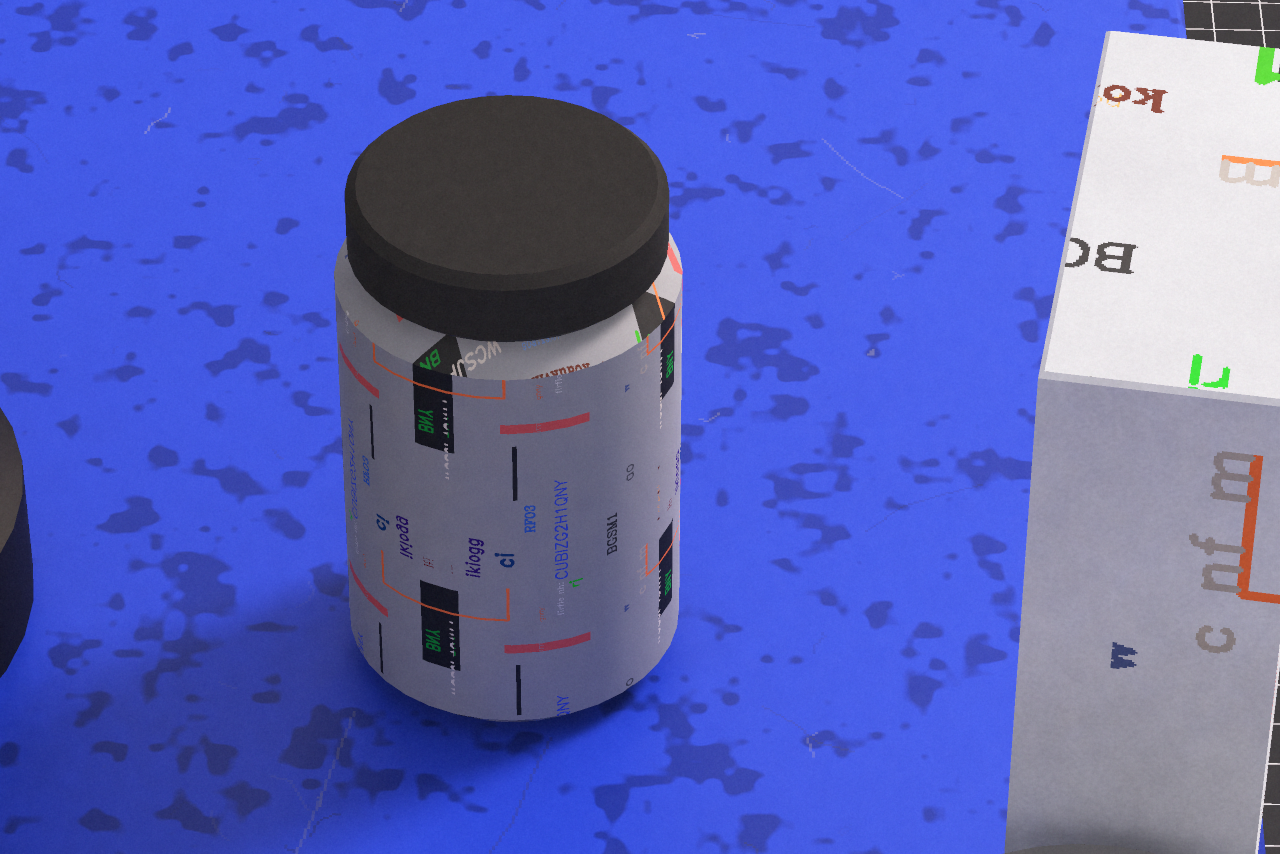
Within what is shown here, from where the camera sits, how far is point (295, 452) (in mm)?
969

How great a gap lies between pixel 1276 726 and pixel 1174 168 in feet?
3.874

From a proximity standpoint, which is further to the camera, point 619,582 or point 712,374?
point 712,374

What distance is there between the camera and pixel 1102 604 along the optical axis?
2.343ft

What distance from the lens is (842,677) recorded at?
3.010 feet

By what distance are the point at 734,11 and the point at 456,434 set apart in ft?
0.853

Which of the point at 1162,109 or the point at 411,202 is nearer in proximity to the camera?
the point at 1162,109

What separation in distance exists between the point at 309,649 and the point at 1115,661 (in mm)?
244

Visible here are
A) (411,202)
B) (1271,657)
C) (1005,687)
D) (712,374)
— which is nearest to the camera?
(1271,657)

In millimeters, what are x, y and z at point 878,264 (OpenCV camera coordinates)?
(51, -35, 1019)

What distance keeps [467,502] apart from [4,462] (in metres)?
0.102

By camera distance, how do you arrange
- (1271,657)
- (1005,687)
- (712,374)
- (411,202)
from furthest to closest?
(712,374) → (1005,687) → (411,202) → (1271,657)

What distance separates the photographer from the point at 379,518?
882 millimetres

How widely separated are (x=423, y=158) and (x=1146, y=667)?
0.667ft

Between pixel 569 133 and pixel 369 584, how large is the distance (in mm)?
95

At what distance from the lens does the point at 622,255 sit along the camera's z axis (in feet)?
2.772

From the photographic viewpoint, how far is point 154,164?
104.6 centimetres

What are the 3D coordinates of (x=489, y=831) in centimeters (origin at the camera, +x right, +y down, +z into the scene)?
(-2.8, 7.5, 88.5)

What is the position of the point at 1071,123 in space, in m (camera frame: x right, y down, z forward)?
(0.095, -0.067, 1.059)

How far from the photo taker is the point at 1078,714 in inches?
28.70

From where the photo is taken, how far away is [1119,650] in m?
0.719

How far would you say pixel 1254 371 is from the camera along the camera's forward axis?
27.16 inches

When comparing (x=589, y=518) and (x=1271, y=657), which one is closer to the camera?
(x=1271, y=657)
